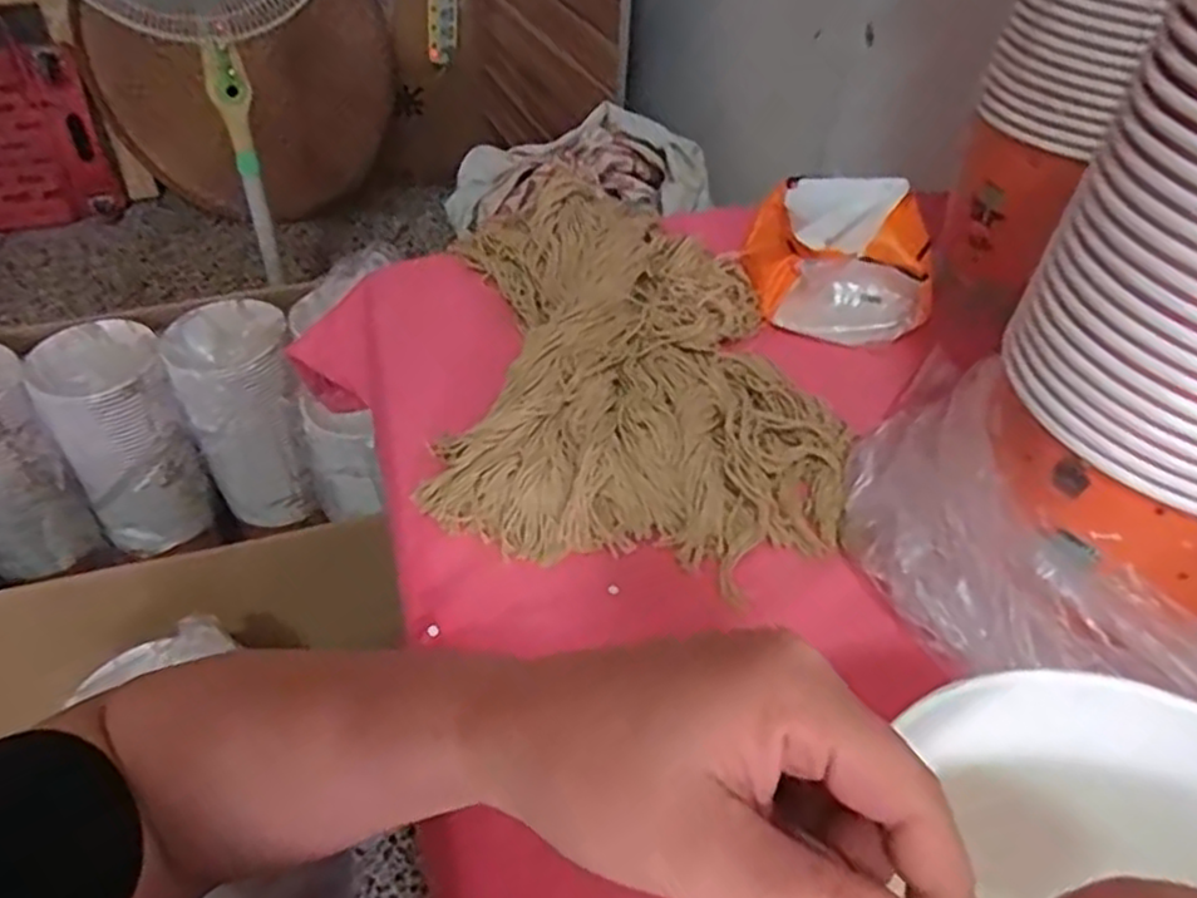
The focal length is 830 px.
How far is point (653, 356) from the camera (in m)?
0.52
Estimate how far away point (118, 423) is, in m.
1.11
